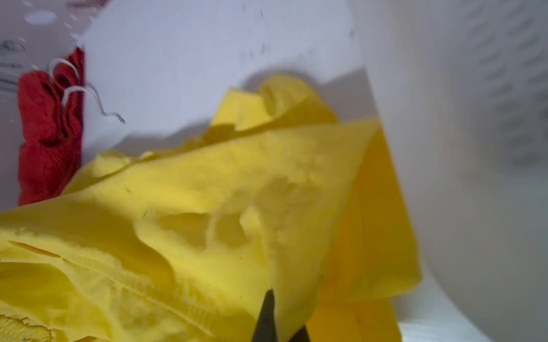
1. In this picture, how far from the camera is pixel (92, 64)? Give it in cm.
45.2 centimeters
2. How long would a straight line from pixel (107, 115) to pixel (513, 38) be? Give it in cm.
50.2 centimeters
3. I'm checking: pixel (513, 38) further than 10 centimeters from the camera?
yep
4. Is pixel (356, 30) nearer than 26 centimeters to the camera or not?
yep
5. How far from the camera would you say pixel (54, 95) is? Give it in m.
0.454 meters
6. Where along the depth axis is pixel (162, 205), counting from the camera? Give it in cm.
21.2 centimeters
